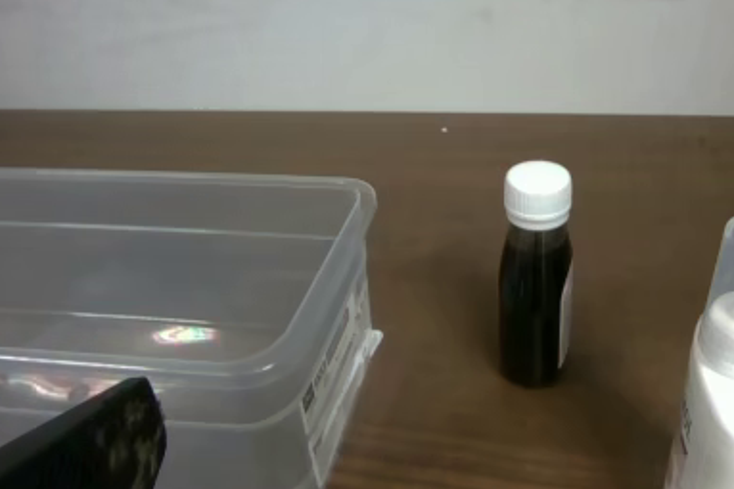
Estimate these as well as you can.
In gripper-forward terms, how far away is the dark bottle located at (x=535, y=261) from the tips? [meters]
About 0.172 m
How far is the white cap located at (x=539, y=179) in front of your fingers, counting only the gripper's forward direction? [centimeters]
About 18.1 cm
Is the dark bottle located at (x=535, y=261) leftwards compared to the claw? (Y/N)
N
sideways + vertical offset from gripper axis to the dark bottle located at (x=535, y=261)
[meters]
Right: 0.033 m, down: 0.079 m
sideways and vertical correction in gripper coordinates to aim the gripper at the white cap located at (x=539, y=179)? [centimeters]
Right: 3.4 cm, down: 4.2 cm
